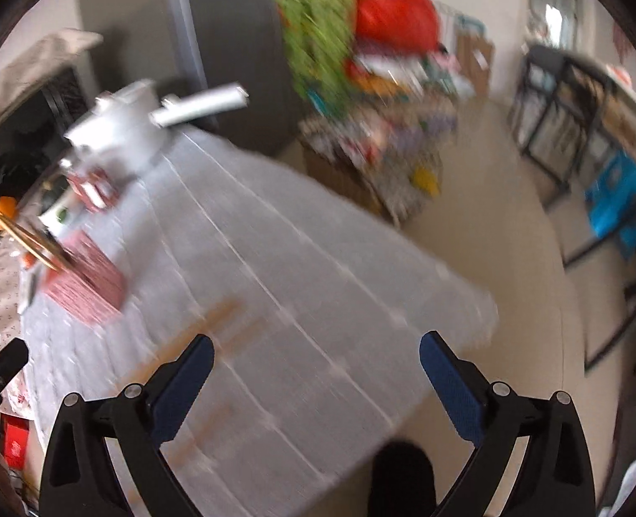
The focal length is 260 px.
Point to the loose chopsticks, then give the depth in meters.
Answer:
[213, 323], 0.240 meters

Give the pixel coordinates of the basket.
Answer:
[86, 290]

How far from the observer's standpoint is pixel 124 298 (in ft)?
0.877

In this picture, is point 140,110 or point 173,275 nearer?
point 173,275

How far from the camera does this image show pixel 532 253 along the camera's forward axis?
659 millimetres

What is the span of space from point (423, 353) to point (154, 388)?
10.7cm

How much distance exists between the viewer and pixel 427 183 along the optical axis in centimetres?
64.6

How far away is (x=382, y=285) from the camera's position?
0.813 feet

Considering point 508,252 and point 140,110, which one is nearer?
point 140,110

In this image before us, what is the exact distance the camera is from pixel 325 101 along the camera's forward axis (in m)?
0.371

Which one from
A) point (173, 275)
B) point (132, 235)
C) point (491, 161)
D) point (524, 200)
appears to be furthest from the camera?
point (491, 161)

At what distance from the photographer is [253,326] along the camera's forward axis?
0.767 ft

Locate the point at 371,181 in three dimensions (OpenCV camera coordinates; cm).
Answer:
(11.0, -16.0, 50.9)

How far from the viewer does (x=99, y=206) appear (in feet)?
1.204

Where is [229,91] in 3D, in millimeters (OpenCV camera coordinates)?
(-173, -330, 407)

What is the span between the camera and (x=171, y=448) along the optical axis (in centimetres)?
15.9

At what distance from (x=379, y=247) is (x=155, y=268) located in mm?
285

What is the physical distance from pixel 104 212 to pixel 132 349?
34.2 cm

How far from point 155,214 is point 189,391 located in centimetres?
38.0
